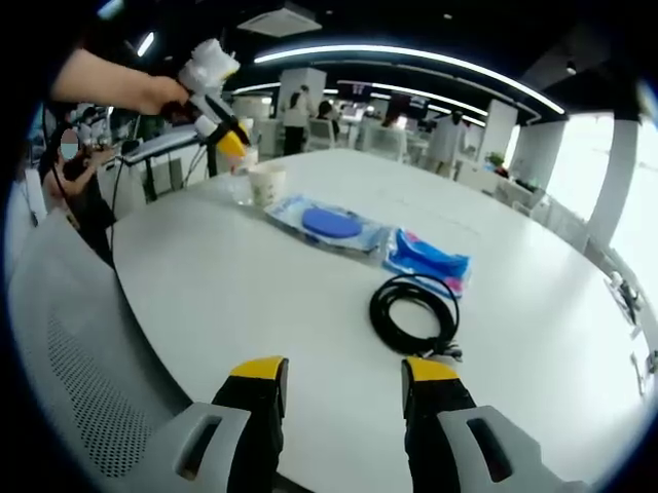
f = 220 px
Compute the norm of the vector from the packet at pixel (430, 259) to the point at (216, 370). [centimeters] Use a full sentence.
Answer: Measured point to point, the packet at pixel (430, 259) and the point at (216, 370) are 30.6 centimeters apart.
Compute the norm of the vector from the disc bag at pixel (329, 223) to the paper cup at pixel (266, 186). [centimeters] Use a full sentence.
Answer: Measured point to point, the disc bag at pixel (329, 223) and the paper cup at pixel (266, 186) are 14.5 centimeters apart.
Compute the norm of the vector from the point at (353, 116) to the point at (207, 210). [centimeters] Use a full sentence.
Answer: Measured point to point, the point at (353, 116) and the point at (207, 210) are 342.3 centimeters apart.
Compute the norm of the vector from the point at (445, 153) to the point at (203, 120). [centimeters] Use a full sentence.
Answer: Measured point to point, the point at (445, 153) and the point at (203, 120) are 277.7 centimeters apart.
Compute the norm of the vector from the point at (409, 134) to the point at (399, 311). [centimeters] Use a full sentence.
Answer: Measured point to point, the point at (409, 134) and the point at (399, 311) are 318.4 centimeters apart.
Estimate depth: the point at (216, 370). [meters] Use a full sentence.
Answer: The point at (216, 370) sits 0.154 meters from the camera.
